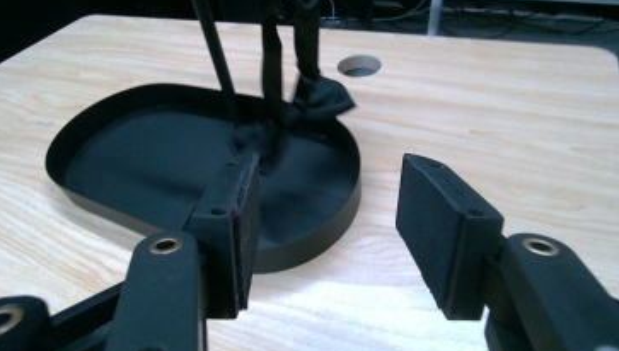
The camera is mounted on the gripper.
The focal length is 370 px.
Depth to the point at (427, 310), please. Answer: 22.3 cm.
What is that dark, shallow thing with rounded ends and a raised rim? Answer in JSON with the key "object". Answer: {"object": "tray"}
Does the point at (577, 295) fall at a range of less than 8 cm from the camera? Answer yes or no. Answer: Yes.
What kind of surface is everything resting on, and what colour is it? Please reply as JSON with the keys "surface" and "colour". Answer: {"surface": "wood-grain tabletop", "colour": "light beige"}
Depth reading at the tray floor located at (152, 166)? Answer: 33.9 cm.
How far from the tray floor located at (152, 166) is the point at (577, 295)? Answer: 33.9 cm.
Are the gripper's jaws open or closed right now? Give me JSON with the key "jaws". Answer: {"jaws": "open"}
